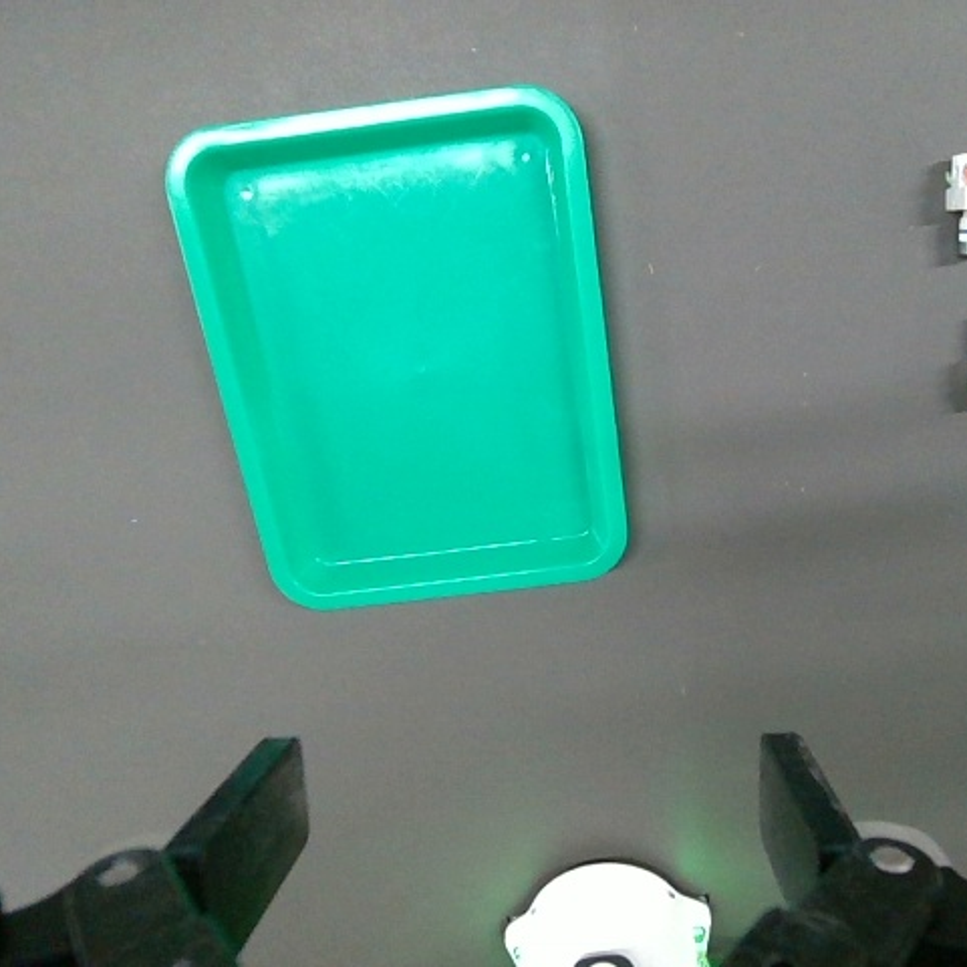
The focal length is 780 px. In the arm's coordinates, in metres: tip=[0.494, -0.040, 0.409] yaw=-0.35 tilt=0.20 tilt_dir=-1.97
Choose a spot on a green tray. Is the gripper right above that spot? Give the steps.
Green tray: pixel (391, 256)
Where the gripper would land: (574, 412)
Error right in the picture ≈ -0.122 m
Error up in the picture ≈ 0.110 m
Picture right, in the arm's axes = (cos(yaw), sin(yaw)) = (cos(-0.35), sin(-0.35)) = (0.939, -0.343)
Picture up, in the arm's axes = (-sin(yaw), cos(yaw)) = (0.343, 0.939)
Move = error right × picture right + error up × picture up = -0.122 × (0.939, -0.343) + 0.110 × (0.343, 0.939) = (-0.077, 0.145) m
New position = tip + move = (0.494, -0.040) + (-0.077, 0.145) = (0.417, 0.105) m
Length of the move = √((-0.077)² + 0.145²) = 0.164 m
Lined up (within 0.02 m)? 0.164 ≥ 0.02, so no
